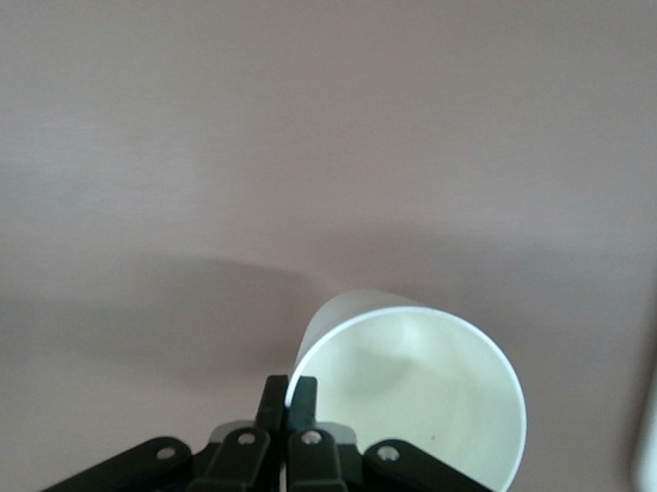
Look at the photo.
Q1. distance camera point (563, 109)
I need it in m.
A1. 0.285 m

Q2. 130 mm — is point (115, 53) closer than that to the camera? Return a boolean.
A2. false

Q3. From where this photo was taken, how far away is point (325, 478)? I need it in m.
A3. 0.103 m

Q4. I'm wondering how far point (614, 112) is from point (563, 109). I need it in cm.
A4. 3.4 cm

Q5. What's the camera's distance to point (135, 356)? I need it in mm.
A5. 264 mm

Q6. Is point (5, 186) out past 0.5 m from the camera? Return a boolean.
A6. false

